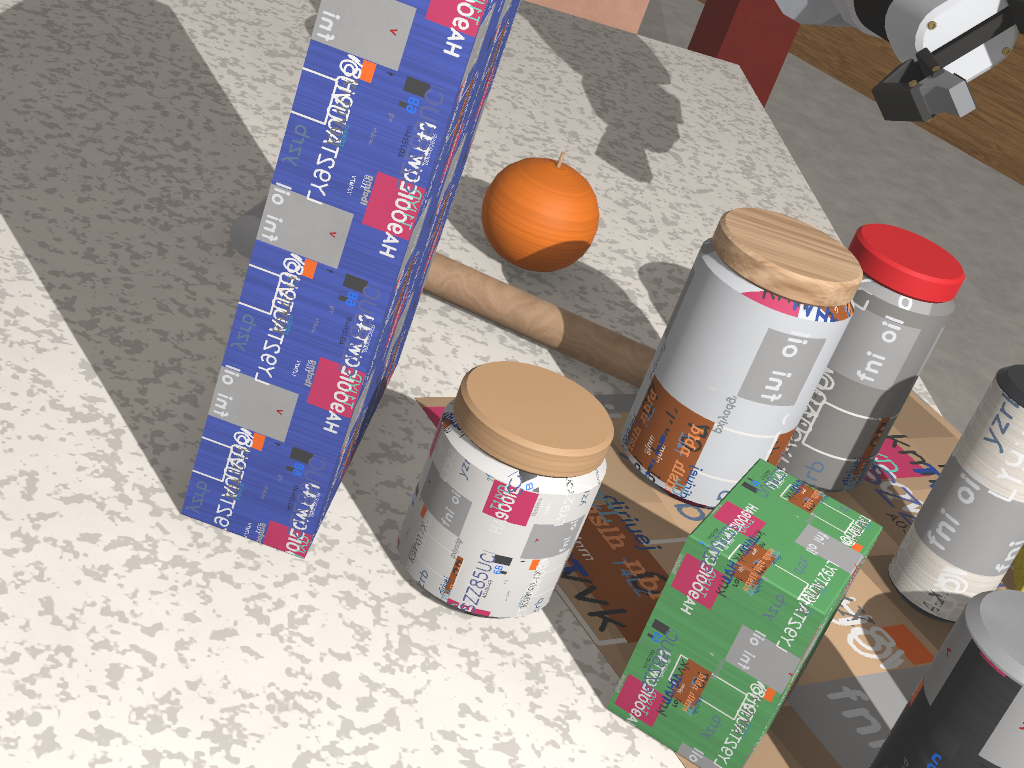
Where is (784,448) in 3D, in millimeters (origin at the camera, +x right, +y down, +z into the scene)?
(145, 34, 837)

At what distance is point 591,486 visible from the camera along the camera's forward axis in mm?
676

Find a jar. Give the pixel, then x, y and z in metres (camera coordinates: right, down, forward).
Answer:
[874, 356], at (0.195, -0.015, 0.848)

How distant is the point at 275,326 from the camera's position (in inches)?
25.31

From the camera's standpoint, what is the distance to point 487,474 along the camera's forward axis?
65.9cm

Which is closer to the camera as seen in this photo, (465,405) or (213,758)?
(213,758)

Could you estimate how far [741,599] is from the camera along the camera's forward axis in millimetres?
627

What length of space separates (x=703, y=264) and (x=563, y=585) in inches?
7.14

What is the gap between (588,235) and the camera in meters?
1.00

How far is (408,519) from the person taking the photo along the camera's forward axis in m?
0.70

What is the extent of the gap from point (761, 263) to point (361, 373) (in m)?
0.23

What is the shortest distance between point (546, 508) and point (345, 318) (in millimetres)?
118

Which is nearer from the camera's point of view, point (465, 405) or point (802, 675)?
point (465, 405)

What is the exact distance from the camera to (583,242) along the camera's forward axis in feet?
3.27

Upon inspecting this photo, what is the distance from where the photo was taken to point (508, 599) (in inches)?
27.15

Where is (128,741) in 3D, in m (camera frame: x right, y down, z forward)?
(-0.140, 0.130, 0.573)

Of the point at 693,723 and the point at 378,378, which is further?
the point at 378,378

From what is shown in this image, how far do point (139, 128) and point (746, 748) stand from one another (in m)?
0.59
